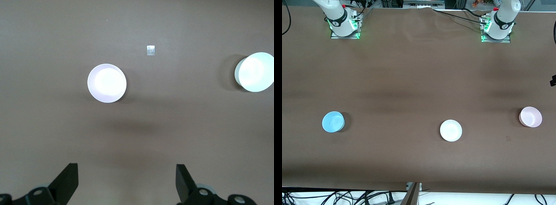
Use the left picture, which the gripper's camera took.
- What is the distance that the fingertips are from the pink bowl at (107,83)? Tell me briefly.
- The gap is 16.5 inches.
